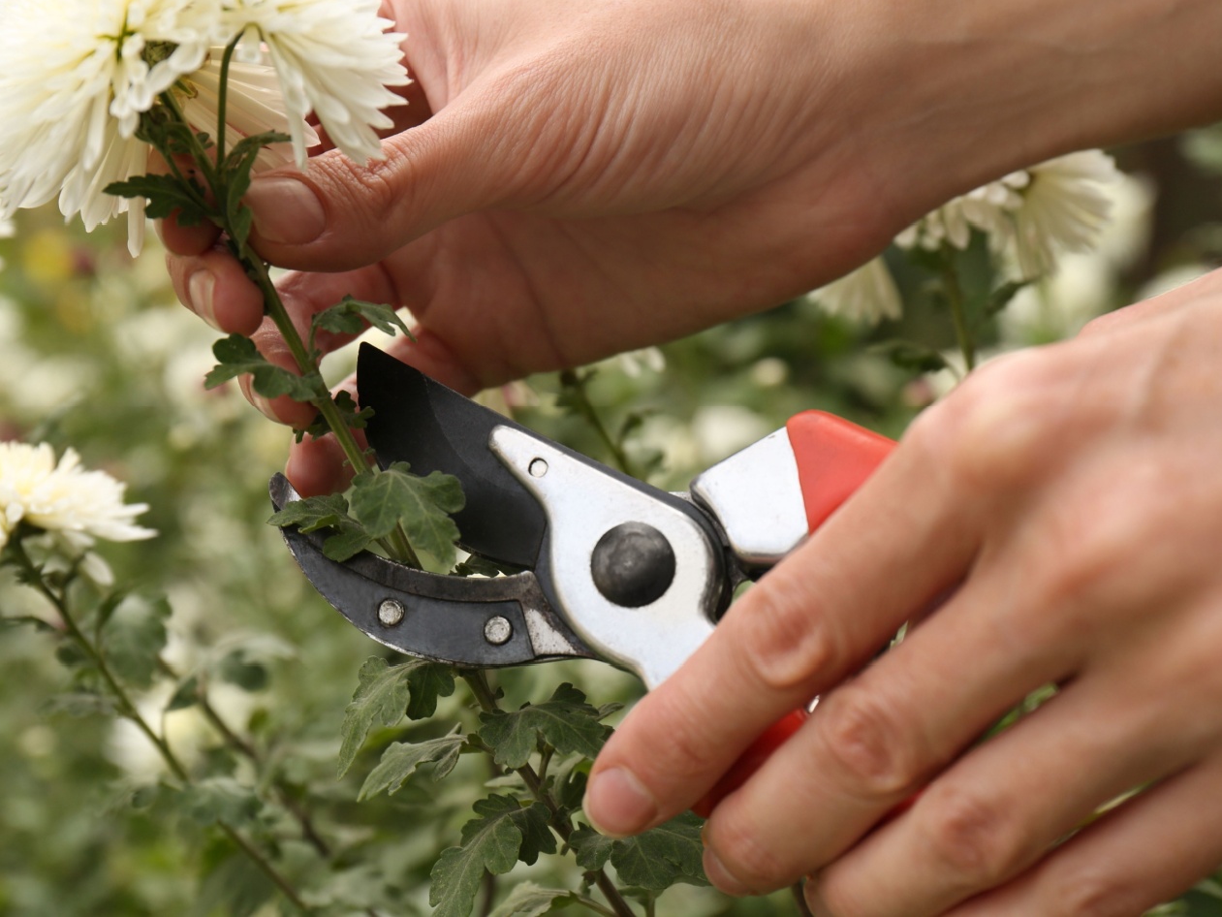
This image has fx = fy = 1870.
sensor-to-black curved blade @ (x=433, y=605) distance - 381 millimeters.
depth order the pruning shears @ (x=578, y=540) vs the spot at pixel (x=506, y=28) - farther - The spot at pixel (x=506, y=28).
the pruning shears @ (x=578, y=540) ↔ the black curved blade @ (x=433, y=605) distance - 33 millimeters.
